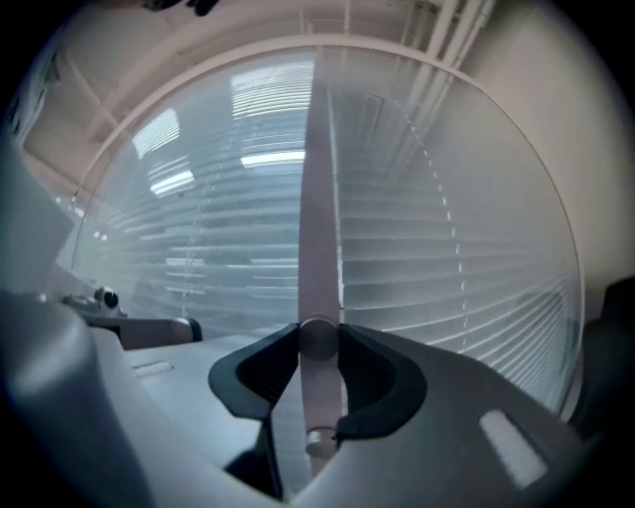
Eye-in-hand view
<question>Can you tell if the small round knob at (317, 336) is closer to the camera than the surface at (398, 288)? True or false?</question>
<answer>True.</answer>
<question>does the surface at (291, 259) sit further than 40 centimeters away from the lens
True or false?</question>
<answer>False.</answer>
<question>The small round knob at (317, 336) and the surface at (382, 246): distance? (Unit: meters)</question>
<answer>About 0.113 meters.</answer>
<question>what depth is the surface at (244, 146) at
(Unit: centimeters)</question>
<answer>About 19.9 centimeters.</answer>
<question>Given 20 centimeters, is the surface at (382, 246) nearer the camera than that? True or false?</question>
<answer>True.</answer>
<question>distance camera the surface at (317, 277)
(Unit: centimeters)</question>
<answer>About 11.0 centimeters.</answer>
